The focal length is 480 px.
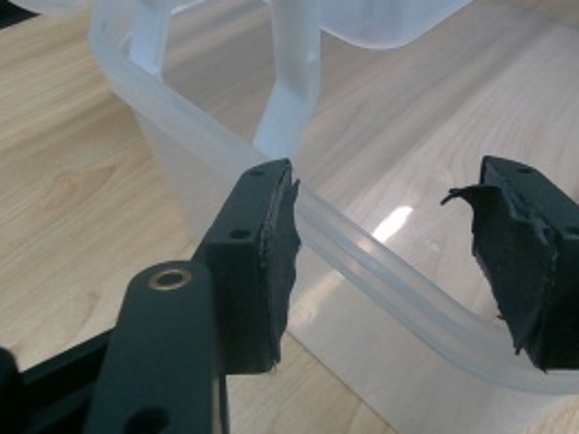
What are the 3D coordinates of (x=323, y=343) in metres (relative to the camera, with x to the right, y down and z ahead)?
(0.013, 0.047, 0.177)

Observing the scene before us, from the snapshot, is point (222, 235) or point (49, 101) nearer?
point (222, 235)

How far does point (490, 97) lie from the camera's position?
28.0cm

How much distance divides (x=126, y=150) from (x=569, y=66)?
0.928 ft

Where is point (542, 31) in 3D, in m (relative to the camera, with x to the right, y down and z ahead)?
(0.185, -0.136, 0.323)

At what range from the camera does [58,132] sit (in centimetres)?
29.0

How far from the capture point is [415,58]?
12.20 inches

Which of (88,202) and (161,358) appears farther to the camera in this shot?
(88,202)

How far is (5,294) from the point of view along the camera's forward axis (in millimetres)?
223

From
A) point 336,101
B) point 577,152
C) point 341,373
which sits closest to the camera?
point 341,373

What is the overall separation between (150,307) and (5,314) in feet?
0.579

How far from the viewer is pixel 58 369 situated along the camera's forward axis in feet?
0.232

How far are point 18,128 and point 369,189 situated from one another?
8.10 inches

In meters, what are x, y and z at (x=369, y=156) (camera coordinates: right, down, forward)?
(0.044, -0.033, 0.256)

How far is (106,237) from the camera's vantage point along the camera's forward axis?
23.8 centimetres

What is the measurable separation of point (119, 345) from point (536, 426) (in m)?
0.160

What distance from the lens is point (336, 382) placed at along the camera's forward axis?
0.599 ft

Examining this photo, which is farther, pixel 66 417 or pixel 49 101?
pixel 49 101

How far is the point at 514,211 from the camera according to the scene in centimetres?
8.7

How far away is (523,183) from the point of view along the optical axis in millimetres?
92

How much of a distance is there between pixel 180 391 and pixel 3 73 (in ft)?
1.120

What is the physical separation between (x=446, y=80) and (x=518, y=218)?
233mm

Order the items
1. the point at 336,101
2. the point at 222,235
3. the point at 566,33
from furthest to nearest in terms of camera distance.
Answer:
the point at 566,33 > the point at 336,101 > the point at 222,235
